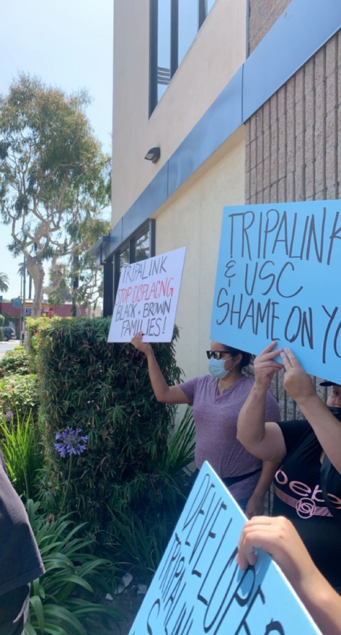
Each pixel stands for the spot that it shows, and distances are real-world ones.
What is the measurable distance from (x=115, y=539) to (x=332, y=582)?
2.18m

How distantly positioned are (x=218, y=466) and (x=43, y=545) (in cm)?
132

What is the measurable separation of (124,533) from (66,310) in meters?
58.6

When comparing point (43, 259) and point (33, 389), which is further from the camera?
point (43, 259)

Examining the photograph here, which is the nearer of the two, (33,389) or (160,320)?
(160,320)

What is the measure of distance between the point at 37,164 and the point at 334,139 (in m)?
24.8

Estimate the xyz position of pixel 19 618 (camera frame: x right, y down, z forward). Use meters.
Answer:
(-0.49, 0.98, 1.62)

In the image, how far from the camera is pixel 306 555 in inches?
42.0

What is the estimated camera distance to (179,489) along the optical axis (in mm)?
3785

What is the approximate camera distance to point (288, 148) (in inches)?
136

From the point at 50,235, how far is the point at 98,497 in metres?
25.6

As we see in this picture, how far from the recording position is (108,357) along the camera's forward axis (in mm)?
3670

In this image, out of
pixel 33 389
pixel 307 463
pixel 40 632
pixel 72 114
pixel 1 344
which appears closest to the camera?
pixel 307 463

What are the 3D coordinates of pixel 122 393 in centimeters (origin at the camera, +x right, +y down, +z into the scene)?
(-35, 56, 366)

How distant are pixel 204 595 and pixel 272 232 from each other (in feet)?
4.26

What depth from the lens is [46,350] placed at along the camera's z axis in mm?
3730

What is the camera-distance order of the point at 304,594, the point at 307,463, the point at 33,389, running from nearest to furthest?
the point at 304,594
the point at 307,463
the point at 33,389

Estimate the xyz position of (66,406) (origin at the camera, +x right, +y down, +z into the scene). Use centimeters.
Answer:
(-75, 64, 358)

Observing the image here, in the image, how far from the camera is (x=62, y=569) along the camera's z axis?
118 inches

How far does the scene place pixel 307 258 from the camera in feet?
5.75

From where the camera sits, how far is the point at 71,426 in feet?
11.7

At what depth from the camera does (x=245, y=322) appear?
6.72 ft
